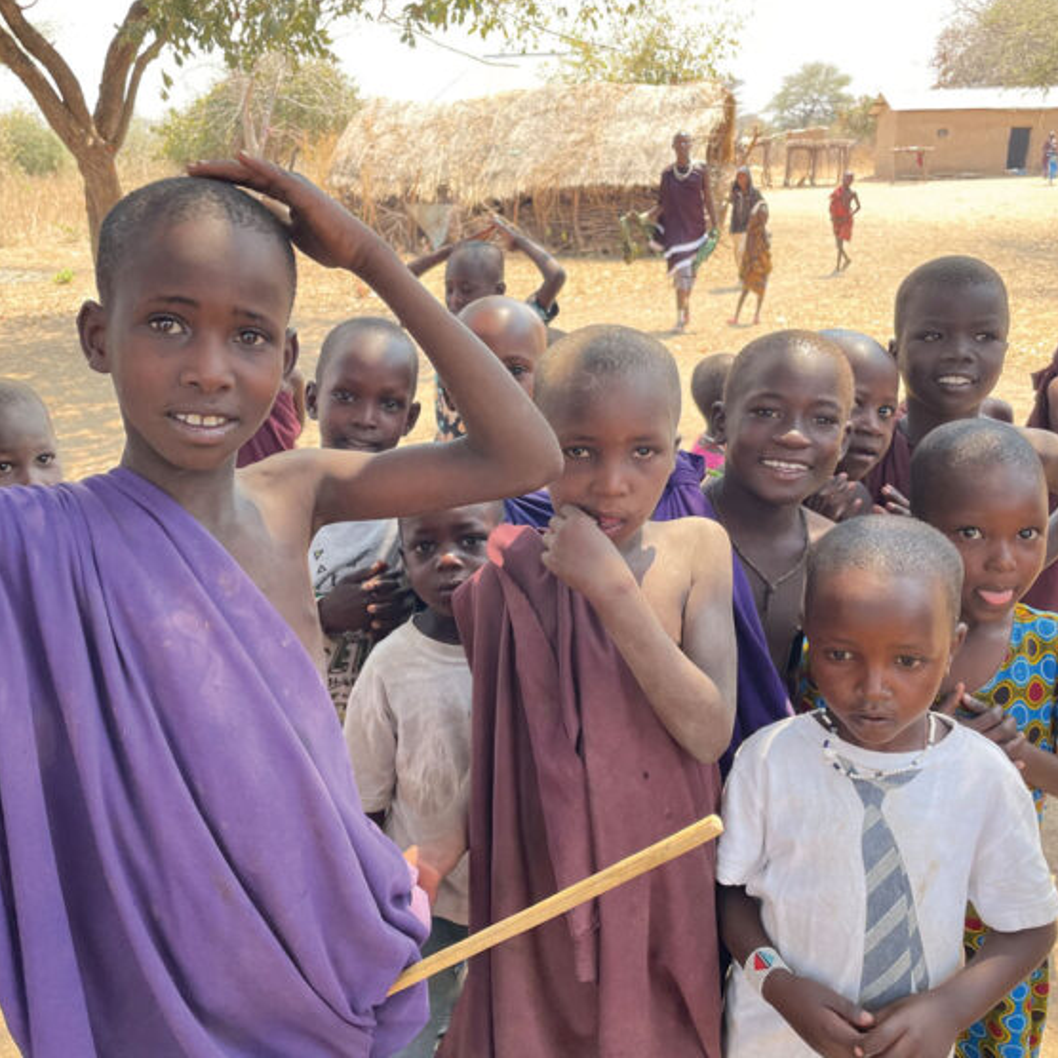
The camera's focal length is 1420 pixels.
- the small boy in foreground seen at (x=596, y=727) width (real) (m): 0.30
